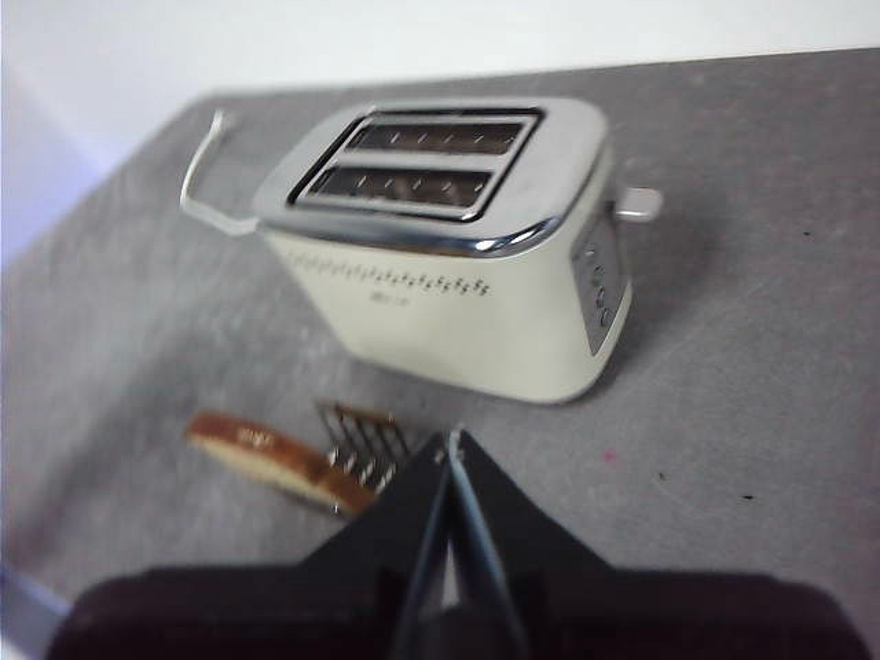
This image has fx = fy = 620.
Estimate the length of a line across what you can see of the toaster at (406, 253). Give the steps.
Physical size ~ 22.2 cm
Edges: (378, 365), (445, 99)
Size in pixels = sqrt((445 - 378)**2 + (365 - 99)**2) = 274 px
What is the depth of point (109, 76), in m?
1.22
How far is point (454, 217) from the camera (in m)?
0.37
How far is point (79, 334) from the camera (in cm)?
73.9
